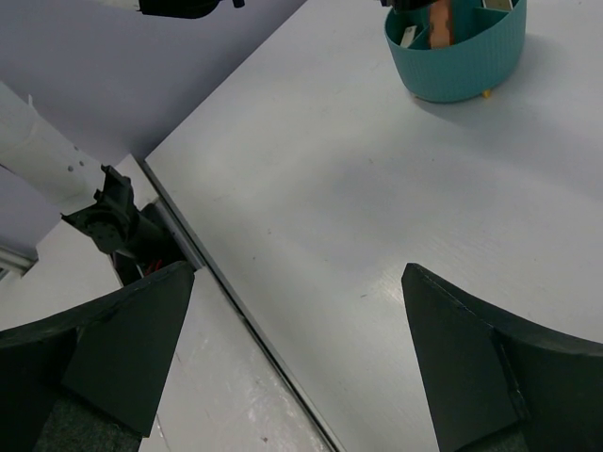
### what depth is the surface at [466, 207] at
That's 38.2 cm.

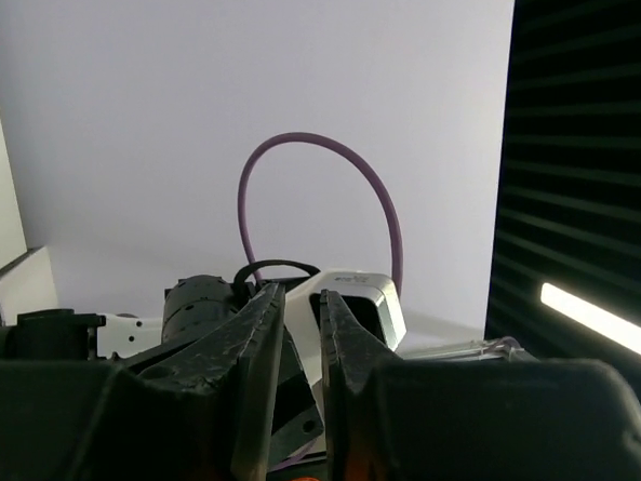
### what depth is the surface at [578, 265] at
That's 189.5 cm.

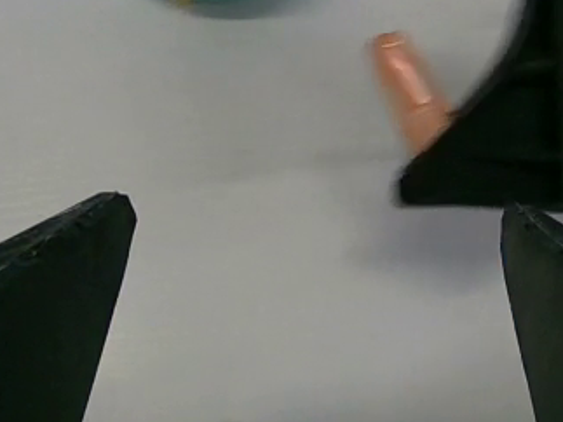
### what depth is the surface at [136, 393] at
That's 38.5 cm.

